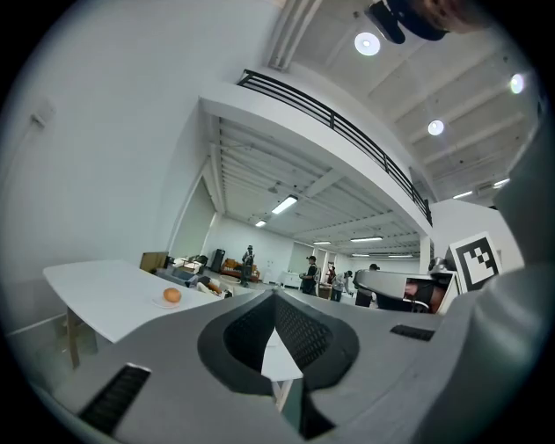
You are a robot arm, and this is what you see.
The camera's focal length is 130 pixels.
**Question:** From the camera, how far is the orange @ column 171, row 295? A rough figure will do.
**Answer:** 46 cm

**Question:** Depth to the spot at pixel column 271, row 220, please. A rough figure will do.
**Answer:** 551 cm

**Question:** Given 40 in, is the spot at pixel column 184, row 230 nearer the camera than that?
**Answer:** no

